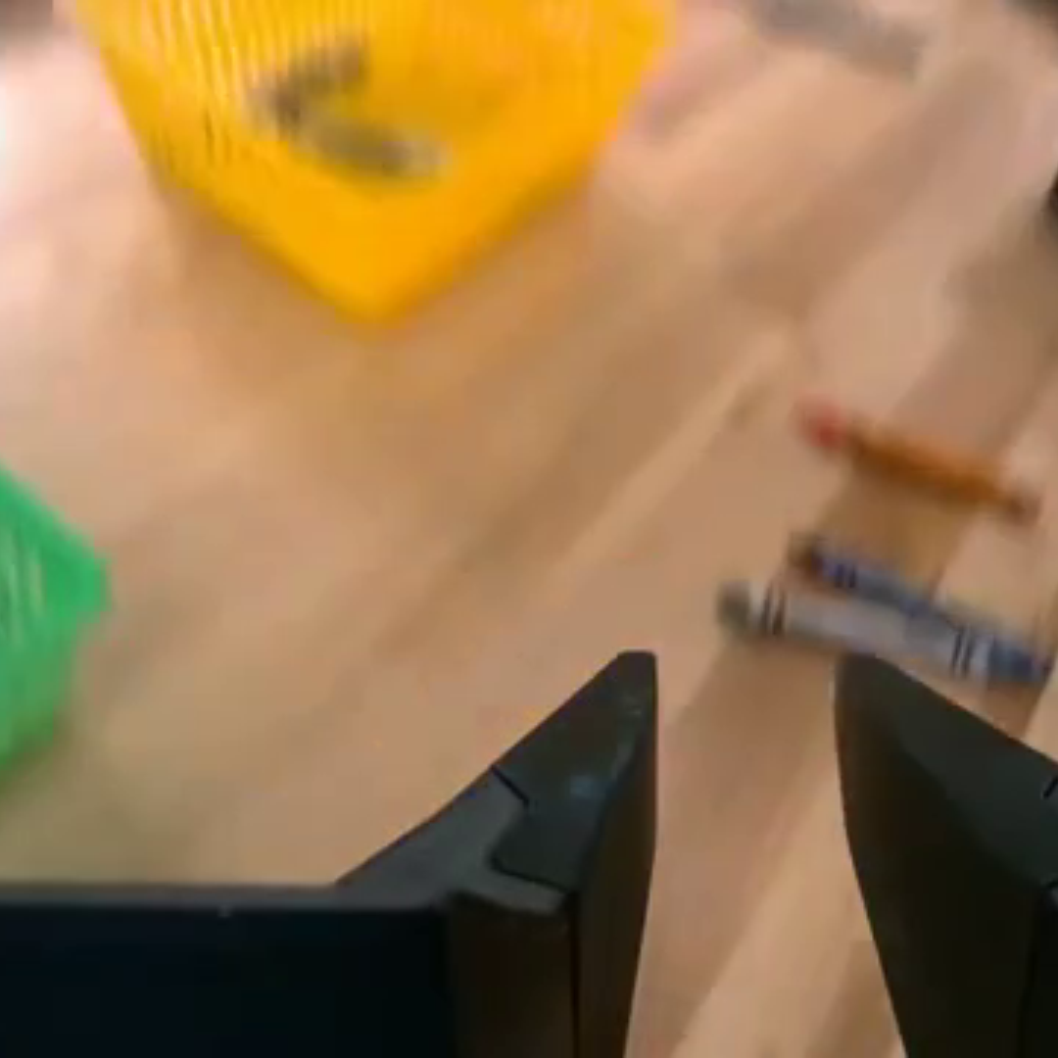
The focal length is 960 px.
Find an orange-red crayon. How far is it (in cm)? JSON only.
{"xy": [883, 451], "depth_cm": 32.3}
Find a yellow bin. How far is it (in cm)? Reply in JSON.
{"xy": [374, 121], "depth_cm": 32.6}
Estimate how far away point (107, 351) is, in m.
0.253
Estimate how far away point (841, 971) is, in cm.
23.0
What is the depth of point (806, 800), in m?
0.250
